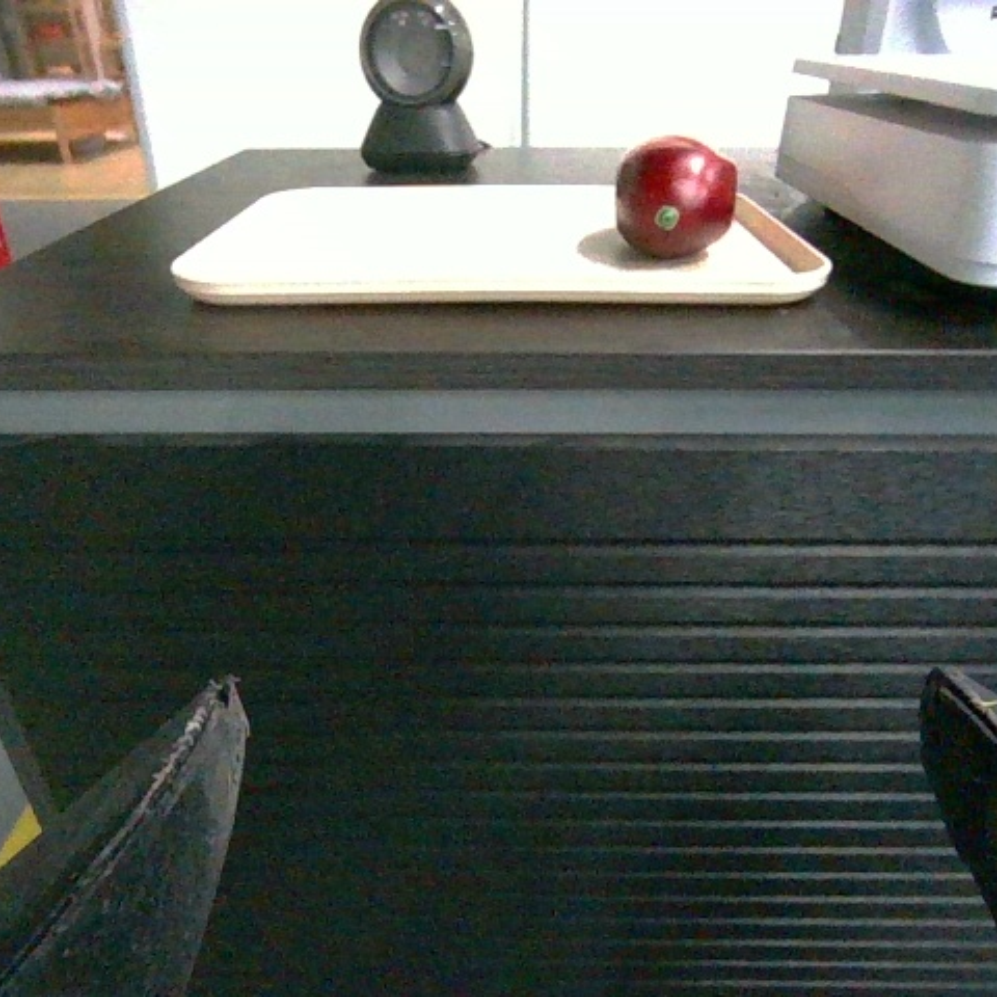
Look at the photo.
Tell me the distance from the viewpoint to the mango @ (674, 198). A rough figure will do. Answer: Around 40 centimetres.
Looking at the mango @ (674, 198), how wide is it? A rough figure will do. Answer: Best guess: 6 centimetres.
